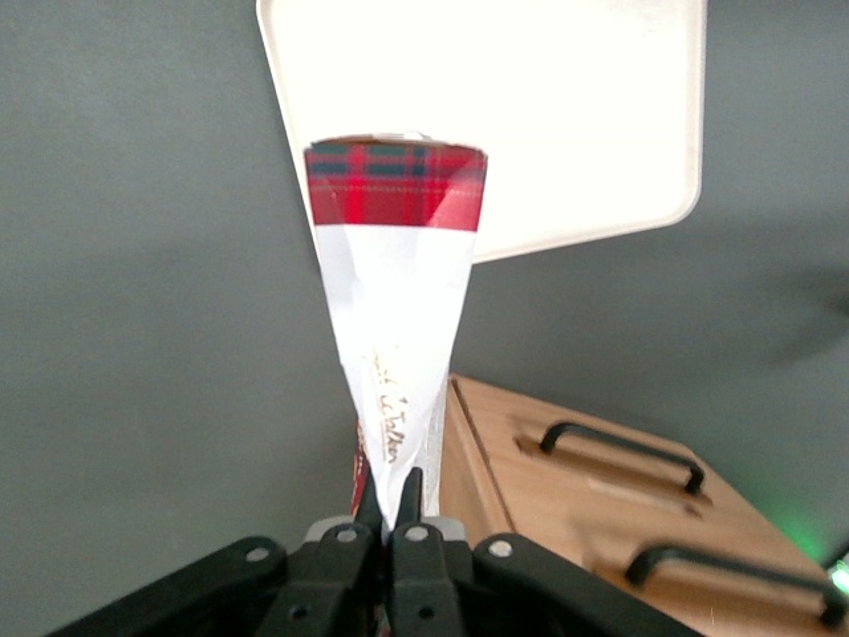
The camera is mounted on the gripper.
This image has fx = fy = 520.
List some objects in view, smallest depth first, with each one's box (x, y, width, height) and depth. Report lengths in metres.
1. wooden drawer cabinet: [440, 376, 409, 261], 0.395 m
2. white plastic tray: [257, 0, 449, 261], 0.482 m

